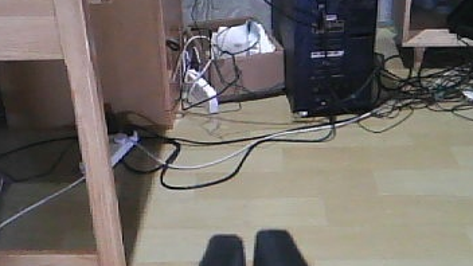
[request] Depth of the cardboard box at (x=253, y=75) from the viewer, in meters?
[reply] 2.225 m.
